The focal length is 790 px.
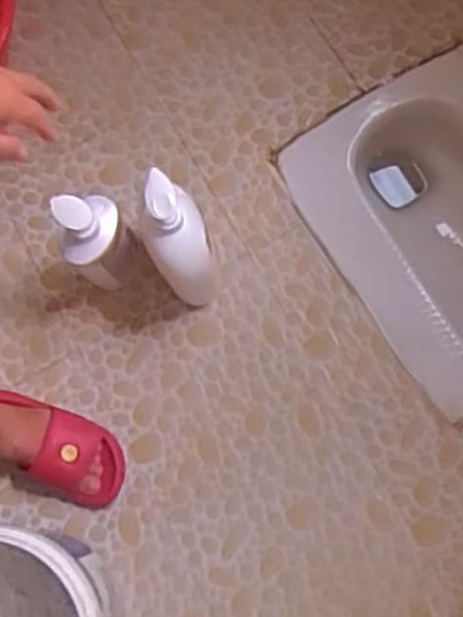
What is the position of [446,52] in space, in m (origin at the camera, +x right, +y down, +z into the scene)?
(0.342, -0.408, 1.218)

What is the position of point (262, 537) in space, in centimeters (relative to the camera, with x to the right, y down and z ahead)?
(4.4, 31.0, 113.3)

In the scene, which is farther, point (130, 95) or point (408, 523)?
point (130, 95)

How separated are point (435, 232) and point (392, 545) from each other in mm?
490

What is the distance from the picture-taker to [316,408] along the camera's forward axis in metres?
1.17

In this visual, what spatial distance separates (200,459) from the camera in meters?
1.16

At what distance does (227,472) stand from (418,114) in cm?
63.2

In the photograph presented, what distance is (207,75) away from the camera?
1247 mm

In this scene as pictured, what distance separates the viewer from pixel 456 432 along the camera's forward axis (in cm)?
115.1

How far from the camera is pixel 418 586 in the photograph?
111.5cm

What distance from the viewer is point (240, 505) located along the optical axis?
3.754ft

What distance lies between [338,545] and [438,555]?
0.448 feet

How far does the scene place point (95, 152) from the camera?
1225 mm

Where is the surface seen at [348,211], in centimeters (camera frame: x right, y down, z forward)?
(18.0, -15.1, 120.9)

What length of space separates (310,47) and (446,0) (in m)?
0.23

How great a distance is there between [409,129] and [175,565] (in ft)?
2.47

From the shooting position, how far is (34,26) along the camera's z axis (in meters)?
1.27

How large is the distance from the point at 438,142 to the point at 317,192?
22.9 cm

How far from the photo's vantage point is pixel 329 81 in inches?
48.20
